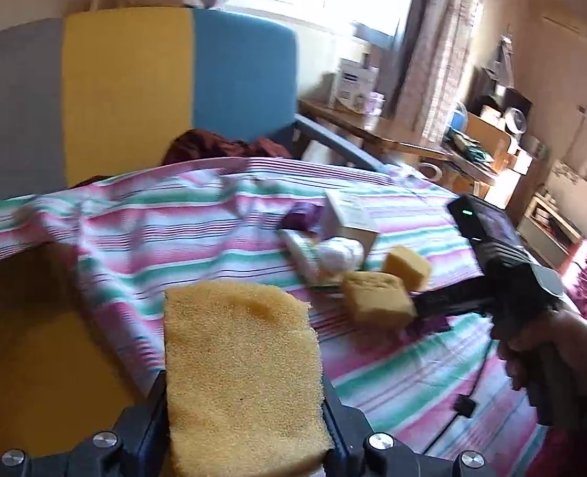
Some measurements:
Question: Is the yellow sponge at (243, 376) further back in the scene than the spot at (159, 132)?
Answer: No.

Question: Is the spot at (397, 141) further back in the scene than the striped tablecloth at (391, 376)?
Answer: Yes.

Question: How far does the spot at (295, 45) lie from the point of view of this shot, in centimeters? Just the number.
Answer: 99.7

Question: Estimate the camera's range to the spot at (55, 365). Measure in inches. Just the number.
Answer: 7.4

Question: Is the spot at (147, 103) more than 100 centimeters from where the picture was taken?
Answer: No.

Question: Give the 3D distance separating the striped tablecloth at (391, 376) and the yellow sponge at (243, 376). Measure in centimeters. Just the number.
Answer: 23.0

